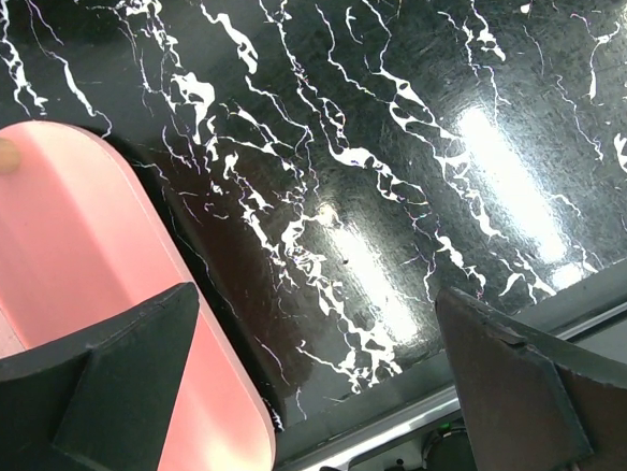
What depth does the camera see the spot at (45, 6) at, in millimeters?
358 millimeters
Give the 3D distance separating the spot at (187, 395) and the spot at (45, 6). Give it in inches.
13.8 inches
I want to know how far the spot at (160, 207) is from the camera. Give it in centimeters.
37.0 centimeters
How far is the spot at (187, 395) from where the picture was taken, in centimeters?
36.4 centimeters
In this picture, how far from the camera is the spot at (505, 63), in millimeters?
300 millimeters
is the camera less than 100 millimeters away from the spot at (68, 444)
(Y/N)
Y
